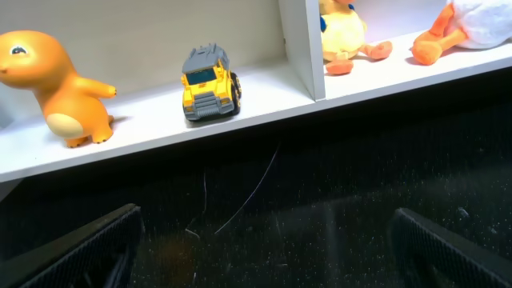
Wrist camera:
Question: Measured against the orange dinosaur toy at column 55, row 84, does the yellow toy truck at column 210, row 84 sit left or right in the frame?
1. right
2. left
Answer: 1. right

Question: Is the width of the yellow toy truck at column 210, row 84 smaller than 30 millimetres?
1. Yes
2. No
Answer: 2. No

